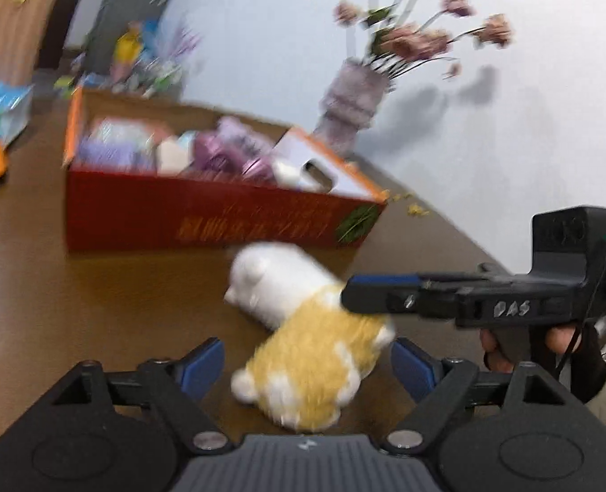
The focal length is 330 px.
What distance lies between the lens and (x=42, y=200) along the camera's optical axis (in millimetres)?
223

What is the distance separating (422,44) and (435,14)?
1.092 feet

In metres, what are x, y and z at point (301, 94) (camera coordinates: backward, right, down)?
(-1.173, -0.007, -0.573)

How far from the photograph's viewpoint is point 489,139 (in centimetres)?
71.3

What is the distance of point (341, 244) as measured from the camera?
0.38 m

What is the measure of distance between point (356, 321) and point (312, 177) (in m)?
0.30

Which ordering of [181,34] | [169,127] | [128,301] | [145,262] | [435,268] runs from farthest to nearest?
1. [181,34]
2. [435,268]
3. [169,127]
4. [145,262]
5. [128,301]

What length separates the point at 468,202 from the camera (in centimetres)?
77.2

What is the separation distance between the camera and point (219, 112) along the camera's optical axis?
0.42 metres

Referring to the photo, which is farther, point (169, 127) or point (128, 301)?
point (169, 127)

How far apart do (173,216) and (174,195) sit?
0.02 metres

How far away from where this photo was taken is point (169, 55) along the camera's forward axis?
2.00 meters

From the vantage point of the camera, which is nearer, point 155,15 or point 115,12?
point 115,12

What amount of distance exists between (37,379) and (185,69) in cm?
216.0

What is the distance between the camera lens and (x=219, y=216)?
251 mm

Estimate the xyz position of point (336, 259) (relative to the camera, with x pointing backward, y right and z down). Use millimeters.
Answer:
(-360, 36, 14)

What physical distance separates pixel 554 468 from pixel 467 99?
0.91 metres

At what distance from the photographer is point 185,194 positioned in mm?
220

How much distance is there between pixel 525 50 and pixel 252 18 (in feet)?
4.22

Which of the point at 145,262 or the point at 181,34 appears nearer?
the point at 145,262

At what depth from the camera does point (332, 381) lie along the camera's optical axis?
15.6cm

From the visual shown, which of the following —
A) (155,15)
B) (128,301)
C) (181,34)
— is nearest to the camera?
(128,301)

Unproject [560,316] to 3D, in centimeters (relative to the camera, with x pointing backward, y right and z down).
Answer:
(-15.2, 15.3, 4.0)
